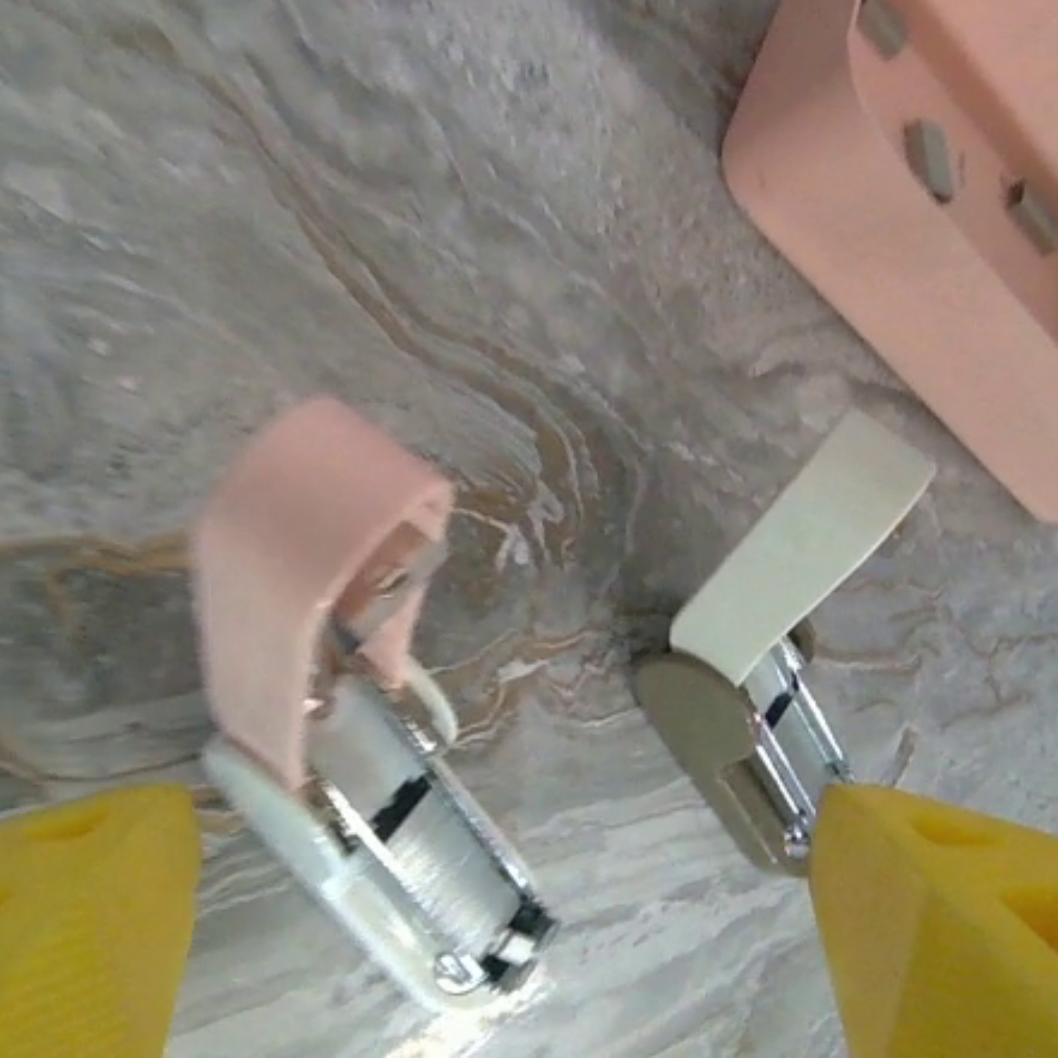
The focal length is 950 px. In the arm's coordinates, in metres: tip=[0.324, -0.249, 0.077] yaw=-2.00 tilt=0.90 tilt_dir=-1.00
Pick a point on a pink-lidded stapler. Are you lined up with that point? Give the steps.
Pink-lidded stapler: pixel (363, 725)
Going straight down, the gripper lands at: (329, 814)
Gap right in the picture ≈ 0.006 m
Gap up in the picture ≈ 0.011 m
Picture right, in the arm's axes = (cos(yaw), sin(yaw)) = (cos(-2.00), sin(-2.00)) = (-0.416, -0.909)
Picture up, in the arm's axes = (-sin(yaw), cos(yaw)) = (0.909, -0.416)
Move = gap right × picture right + gap up × picture up = 0.006 × (-0.416, -0.909) + 0.011 × (0.909, -0.416) = (0.008, -0.010) m
New position = tip + move = (0.324, -0.249) + (0.008, -0.010) = (0.332, -0.259) m
Length of the move = √(0.008² + (-0.010)²) = 0.013 m
Lined up (within 0.02 m)? 0.013 < 0.02, so yes
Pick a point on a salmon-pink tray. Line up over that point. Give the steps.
Salmon-pink tray: pixel (912, 315)
Going straight down, the gripper lands at: (329, 814)
Gap right in the picture ≈ 0.153 m
Gap up in the picture ≈ 0.113 m
Picture right, in the arm's axes = (cos(yaw), sin(yaw)) = (cos(-2.00), sin(-2.00)) = (-0.416, -0.909)
Picture up, in the arm's axes = (-sin(yaw), cos(yaw)) = (0.909, -0.416)
Move = gap right × picture right + gap up × picture up = 0.153 × (-0.416, -0.909) + 0.113 × (0.909, -0.416) = (0.039, -0.186) m
New position = tip + move = (0.324, -0.249) + (0.039, -0.186) = (0.363, -0.435) m
Length of the move = √(0.039² + (-0.186)²) = 0.190 m
Lined up before moving (within 0.02 m)? 0.190 ≥ 0.02, so no
